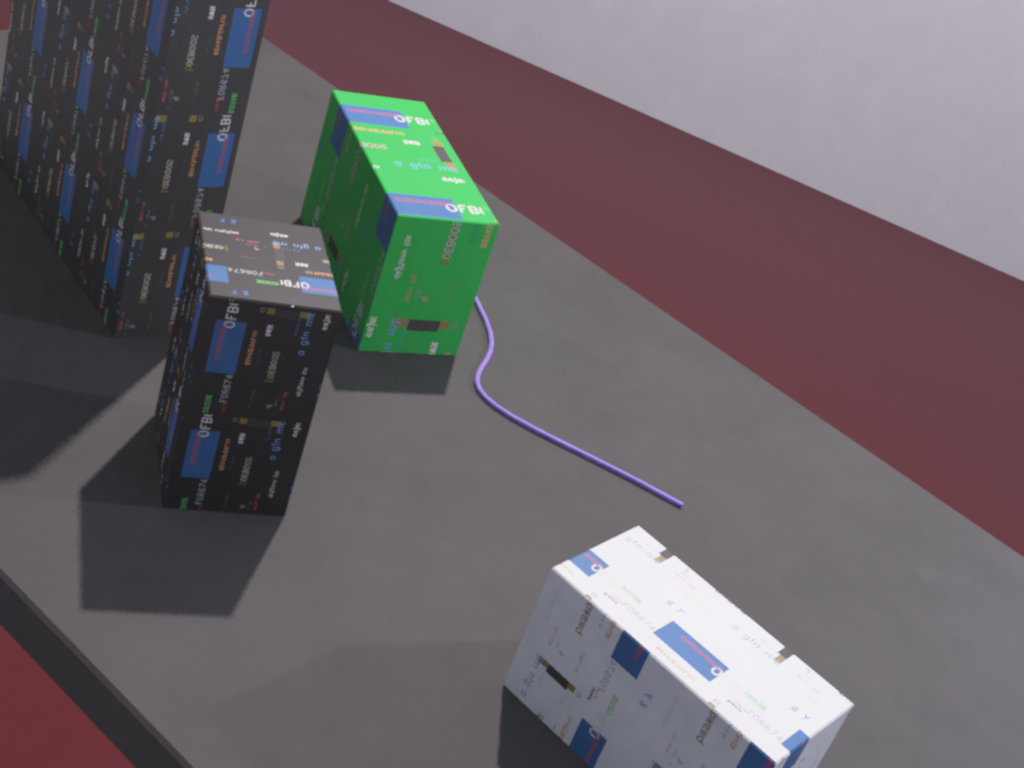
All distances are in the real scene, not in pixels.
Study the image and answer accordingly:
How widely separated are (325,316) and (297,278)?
27mm

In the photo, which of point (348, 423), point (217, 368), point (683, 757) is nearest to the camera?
point (683, 757)

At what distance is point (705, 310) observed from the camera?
313.2 cm

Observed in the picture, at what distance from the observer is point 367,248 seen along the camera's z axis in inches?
35.72

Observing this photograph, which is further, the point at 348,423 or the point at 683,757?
the point at 348,423

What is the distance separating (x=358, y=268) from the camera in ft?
3.019

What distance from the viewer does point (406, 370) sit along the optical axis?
2.998 ft

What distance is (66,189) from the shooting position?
2.891 feet

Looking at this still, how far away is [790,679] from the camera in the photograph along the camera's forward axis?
2.167 ft

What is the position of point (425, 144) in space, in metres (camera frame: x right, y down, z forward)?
(-0.055, -0.153, 0.953)

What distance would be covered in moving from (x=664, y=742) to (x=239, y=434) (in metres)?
0.252

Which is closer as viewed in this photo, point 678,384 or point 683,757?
point 683,757

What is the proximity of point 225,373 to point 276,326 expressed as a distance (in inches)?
1.38

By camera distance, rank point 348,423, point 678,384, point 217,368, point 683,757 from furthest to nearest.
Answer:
point 678,384 > point 348,423 > point 217,368 > point 683,757

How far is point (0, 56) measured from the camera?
1.093 metres

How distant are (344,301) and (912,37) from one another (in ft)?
9.874

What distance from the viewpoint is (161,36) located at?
75.9cm

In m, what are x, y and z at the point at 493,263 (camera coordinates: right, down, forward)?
(-0.013, -0.086, 1.060)

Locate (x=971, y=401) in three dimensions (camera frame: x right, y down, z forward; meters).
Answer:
(0.975, 0.037, 3.157)

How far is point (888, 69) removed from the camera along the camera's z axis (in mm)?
3686

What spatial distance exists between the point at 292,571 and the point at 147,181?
227mm

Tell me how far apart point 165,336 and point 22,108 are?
185mm
